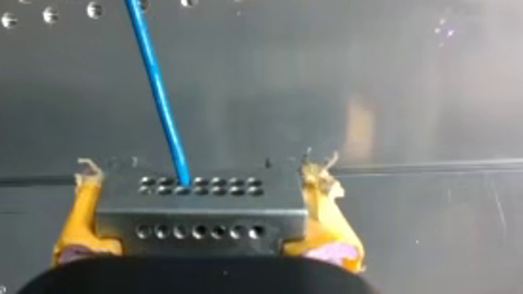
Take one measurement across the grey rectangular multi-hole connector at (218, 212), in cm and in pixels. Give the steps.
Actual span ~ 4.3 cm
Edge pixels: (96, 214), (306, 211)
Apparent span = sqrt((306 - 96)**2 + (214 - 211)**2) = 210 px
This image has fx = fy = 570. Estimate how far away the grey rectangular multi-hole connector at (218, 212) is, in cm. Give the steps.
Depth = focal length * actual span / apparent span = 570 * 4.3 / 210 = 11.7 cm
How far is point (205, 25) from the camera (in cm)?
22.1
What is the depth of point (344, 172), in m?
0.220
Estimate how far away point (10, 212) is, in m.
0.266
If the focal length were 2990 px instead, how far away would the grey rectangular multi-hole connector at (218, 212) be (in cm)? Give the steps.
Depth = focal length * actual span / apparent span = 2990 * 4.3 / 210 = 61.2 cm
